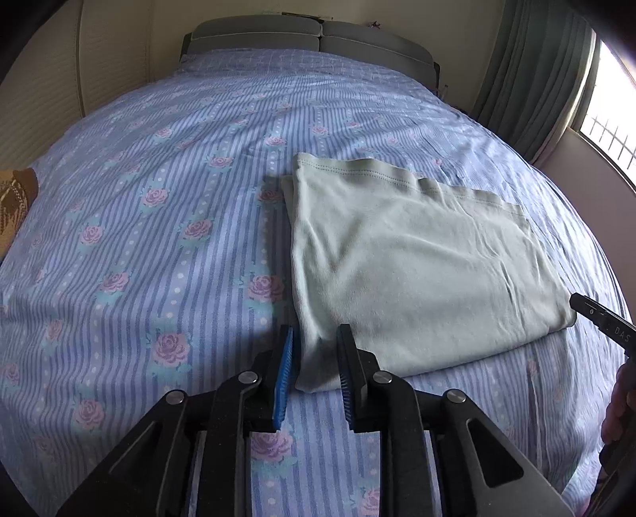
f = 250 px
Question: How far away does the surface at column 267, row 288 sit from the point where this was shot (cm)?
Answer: Close to 14.1 cm.

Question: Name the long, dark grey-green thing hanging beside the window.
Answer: A curtain

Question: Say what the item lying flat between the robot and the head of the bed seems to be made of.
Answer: Soft fabric

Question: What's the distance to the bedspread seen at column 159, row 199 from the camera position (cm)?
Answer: Estimated at 17.0 cm.

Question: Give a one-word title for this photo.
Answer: Bedroom

